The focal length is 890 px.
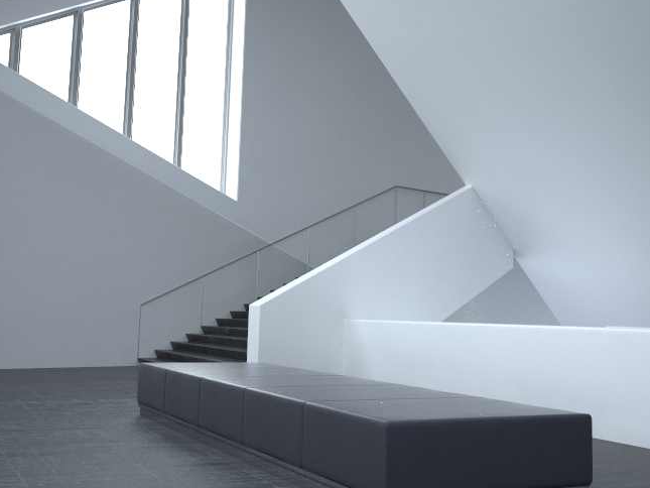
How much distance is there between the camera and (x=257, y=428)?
6798 mm

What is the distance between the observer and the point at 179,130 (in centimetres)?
2043

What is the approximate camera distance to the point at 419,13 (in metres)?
12.9

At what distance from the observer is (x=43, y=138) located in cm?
1782

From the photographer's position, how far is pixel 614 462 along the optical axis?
290 inches

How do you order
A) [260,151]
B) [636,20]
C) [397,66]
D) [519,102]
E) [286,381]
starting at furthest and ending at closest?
[260,151] → [397,66] → [519,102] → [636,20] → [286,381]

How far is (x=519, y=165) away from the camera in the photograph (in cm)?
1474

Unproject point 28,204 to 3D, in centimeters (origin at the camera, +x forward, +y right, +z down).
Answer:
(1759, -573, -78)

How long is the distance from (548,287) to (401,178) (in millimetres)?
6696

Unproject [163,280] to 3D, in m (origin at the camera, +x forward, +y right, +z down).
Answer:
(19.46, -3.46, 0.78)

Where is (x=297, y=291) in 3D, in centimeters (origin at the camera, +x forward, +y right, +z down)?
(1345, -40, 71)

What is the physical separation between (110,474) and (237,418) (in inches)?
44.1

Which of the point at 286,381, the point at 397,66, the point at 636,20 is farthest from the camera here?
the point at 397,66

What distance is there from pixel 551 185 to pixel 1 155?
10287 millimetres

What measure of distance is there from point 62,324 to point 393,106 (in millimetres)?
10849

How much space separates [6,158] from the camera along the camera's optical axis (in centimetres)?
1733

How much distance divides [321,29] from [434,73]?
29.7 feet

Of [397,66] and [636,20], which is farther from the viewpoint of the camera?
[397,66]

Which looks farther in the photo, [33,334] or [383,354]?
[33,334]

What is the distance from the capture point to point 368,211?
2349 centimetres

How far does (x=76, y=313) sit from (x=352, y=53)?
32.8ft

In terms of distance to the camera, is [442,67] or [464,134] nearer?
[442,67]

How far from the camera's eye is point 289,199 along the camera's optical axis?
21.8 metres
